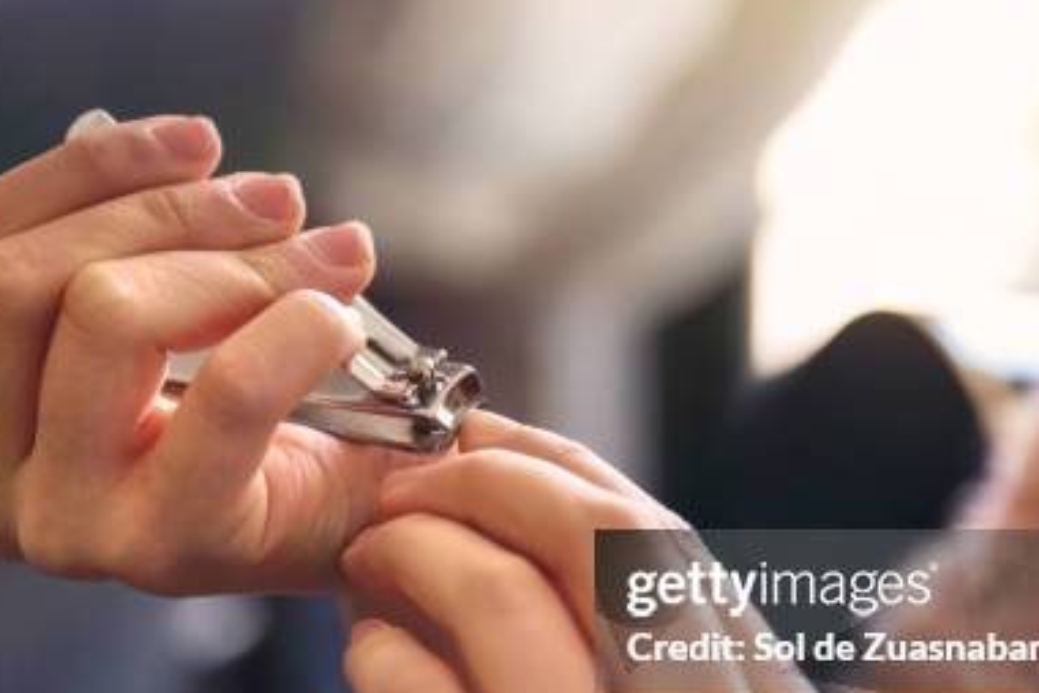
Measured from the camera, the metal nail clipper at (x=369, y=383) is 0.354 m away.
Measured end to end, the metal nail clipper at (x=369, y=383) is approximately 0.078 m.
